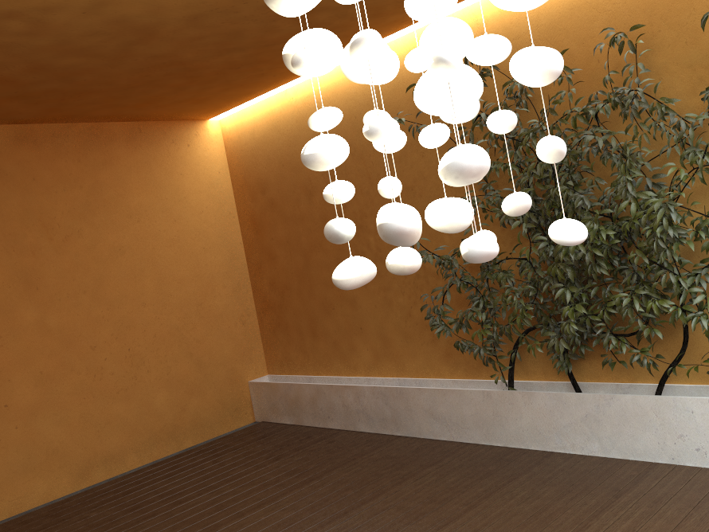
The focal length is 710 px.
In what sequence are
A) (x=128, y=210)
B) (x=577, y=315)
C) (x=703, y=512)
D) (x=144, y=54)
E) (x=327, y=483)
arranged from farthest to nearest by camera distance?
(x=128, y=210), (x=327, y=483), (x=144, y=54), (x=577, y=315), (x=703, y=512)

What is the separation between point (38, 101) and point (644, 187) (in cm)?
417

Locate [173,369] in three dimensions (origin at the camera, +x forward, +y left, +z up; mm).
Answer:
(6395, 1642, -934)

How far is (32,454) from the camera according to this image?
18.0ft

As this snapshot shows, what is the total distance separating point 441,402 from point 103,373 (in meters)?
2.86

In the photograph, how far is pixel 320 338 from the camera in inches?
253

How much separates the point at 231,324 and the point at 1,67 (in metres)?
3.33

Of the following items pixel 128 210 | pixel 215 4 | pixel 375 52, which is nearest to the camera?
pixel 375 52

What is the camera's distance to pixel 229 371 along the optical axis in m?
6.80

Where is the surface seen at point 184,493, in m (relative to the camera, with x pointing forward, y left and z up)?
(5.11, 1.23, -1.64)

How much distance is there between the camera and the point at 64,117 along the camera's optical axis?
5.72 m

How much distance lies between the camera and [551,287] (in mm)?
4123

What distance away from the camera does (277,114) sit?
20.9 ft

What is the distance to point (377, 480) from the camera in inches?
183

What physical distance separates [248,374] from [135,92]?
9.63 ft

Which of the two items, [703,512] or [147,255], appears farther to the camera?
[147,255]

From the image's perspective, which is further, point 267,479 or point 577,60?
point 267,479

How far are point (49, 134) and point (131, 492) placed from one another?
9.73 ft

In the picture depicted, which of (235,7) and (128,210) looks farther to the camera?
(128,210)

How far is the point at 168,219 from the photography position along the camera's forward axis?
650cm

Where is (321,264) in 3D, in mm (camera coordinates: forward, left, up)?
(6263, 294, 11)

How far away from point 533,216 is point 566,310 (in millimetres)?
649

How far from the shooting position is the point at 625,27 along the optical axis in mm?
4058
